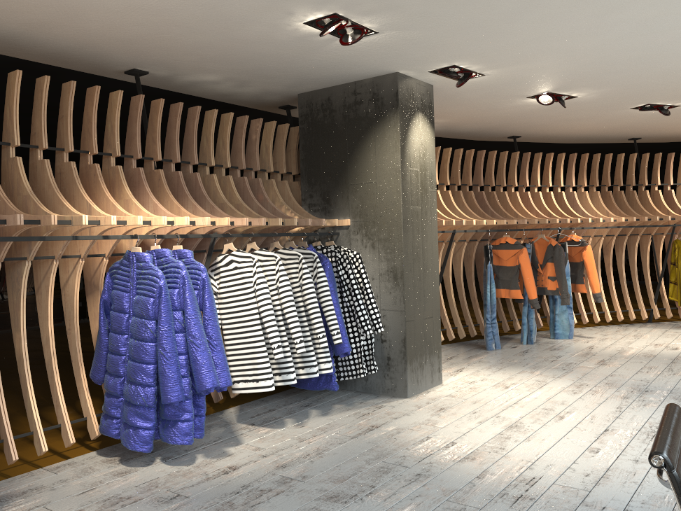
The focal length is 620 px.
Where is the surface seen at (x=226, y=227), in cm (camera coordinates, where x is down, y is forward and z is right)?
(-23, 493, -91)

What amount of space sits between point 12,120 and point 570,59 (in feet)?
13.7

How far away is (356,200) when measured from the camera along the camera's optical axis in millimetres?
5542

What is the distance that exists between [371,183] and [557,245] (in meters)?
3.37

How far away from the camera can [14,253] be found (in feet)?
13.1

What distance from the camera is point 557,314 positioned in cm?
802

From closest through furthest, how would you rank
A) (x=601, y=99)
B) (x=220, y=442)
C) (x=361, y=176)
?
(x=220, y=442), (x=361, y=176), (x=601, y=99)

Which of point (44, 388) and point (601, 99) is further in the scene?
point (601, 99)

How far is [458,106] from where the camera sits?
6.69 metres

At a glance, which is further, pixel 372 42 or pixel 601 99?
pixel 601 99

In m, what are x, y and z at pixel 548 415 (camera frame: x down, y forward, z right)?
(1.20, 4.67, 1.56)

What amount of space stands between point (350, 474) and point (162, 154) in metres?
7.90

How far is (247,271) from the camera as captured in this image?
4.42 metres

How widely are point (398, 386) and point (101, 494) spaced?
265 centimetres

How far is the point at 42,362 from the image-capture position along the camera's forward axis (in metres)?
7.67

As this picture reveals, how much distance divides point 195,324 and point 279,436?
1.11m

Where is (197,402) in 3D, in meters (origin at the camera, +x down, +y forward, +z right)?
(0.95, 4.03, -0.92)

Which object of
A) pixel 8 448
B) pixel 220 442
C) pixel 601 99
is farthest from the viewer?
pixel 601 99

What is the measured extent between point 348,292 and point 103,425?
213cm

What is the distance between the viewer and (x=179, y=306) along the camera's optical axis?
12.7 feet

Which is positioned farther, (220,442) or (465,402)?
(465,402)

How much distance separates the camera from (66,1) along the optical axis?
11.6 ft

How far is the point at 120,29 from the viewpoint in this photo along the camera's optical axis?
4.01 meters
